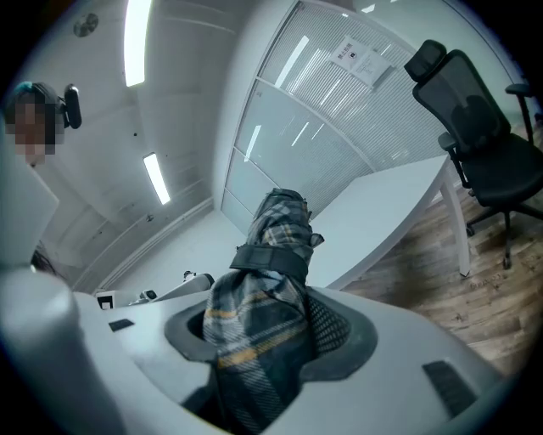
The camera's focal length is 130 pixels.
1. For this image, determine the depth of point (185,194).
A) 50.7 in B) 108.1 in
B
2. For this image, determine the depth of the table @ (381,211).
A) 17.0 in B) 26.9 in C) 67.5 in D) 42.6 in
A
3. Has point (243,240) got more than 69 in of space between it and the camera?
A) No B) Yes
B
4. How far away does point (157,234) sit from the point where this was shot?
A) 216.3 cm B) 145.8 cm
A
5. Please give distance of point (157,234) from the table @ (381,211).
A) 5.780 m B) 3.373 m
B
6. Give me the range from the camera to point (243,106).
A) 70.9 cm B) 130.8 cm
B
